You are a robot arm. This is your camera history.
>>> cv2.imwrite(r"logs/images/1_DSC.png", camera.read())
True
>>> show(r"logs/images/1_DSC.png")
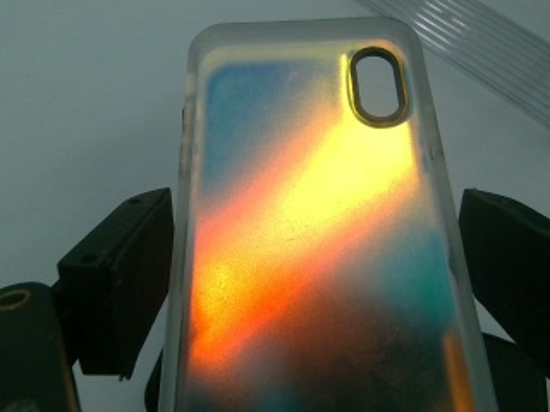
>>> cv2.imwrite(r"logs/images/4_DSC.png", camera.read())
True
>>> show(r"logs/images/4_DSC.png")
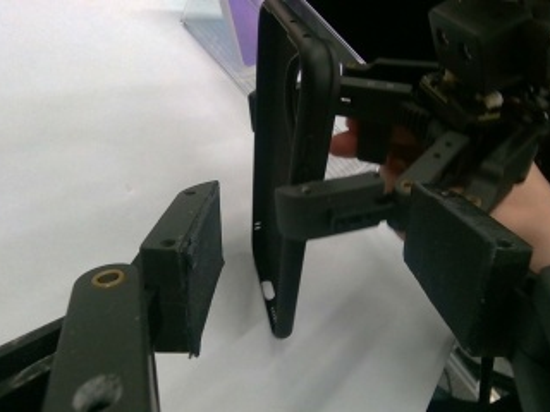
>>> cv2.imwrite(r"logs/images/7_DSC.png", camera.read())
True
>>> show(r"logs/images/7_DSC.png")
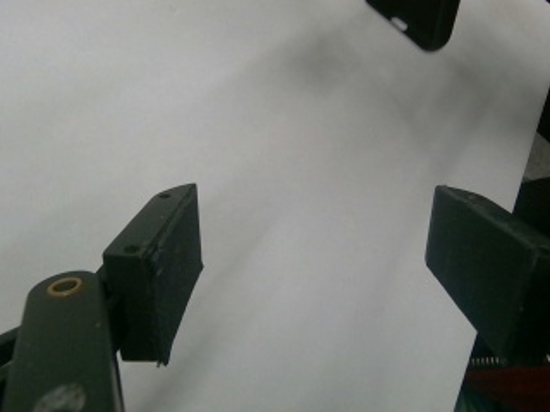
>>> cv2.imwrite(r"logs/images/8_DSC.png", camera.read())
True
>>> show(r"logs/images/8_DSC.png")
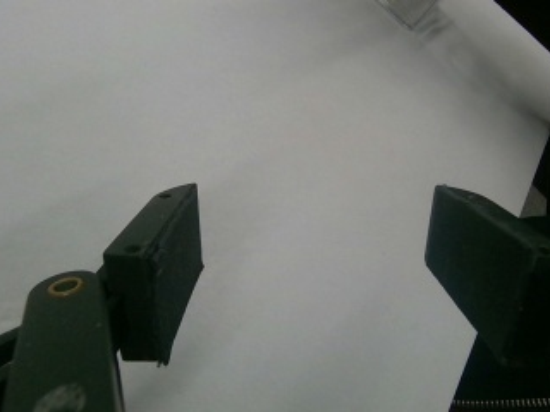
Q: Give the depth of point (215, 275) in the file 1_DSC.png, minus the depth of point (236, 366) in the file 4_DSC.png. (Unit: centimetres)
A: -13.6 centimeters
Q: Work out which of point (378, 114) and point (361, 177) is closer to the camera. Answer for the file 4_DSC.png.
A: point (361, 177)
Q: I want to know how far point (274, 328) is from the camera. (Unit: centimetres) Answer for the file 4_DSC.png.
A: approx. 23.6 centimeters
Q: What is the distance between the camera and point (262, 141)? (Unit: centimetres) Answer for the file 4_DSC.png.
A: approx. 20.8 centimeters
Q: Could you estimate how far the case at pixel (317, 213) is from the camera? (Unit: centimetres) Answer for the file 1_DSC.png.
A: approx. 8.5 centimeters
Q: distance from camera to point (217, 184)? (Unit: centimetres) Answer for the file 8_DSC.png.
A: approx. 18.1 centimeters
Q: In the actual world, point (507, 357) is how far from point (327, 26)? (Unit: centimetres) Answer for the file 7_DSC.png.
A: approx. 25.3 centimeters
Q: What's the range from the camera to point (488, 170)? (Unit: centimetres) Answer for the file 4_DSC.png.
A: approx. 14.8 centimeters
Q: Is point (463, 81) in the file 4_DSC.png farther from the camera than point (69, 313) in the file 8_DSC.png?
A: yes
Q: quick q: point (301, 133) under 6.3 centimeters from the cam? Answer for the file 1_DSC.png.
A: no
